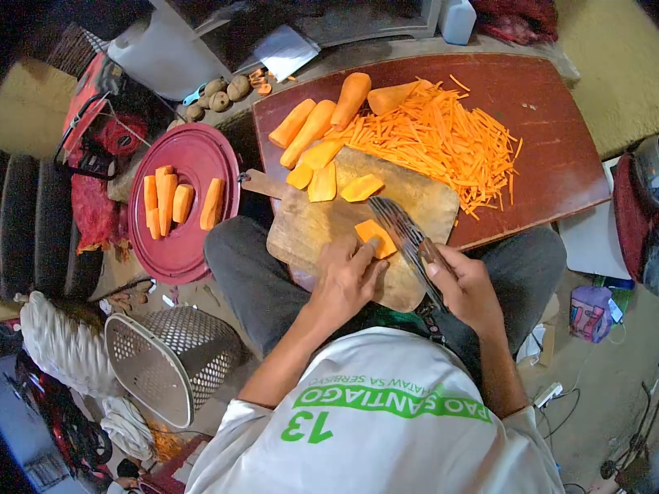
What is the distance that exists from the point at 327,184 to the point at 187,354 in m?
0.618

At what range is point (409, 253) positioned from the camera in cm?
39.2

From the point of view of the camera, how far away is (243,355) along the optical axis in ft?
2.985

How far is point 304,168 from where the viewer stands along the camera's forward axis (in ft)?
1.425

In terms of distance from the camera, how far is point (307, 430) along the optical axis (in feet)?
0.661

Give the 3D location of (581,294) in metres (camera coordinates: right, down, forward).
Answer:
(1.093, 0.193, 0.663)

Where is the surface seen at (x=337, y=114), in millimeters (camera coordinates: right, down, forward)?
(11, -243, 417)

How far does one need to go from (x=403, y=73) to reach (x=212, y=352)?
96.8cm

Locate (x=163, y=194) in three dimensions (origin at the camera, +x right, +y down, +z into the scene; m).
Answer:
(-0.437, -0.142, 0.546)

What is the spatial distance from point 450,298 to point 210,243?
1.422 feet

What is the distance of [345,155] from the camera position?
0.426m

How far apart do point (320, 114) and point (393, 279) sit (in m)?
0.329

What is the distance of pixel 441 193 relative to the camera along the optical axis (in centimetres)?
39.3

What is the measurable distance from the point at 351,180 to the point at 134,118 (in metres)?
0.840

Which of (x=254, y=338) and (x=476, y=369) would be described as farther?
(x=254, y=338)

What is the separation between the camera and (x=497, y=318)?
0.922 ft

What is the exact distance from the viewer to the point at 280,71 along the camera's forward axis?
1.806ft

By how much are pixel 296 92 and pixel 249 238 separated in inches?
12.74

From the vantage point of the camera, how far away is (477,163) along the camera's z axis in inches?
14.89
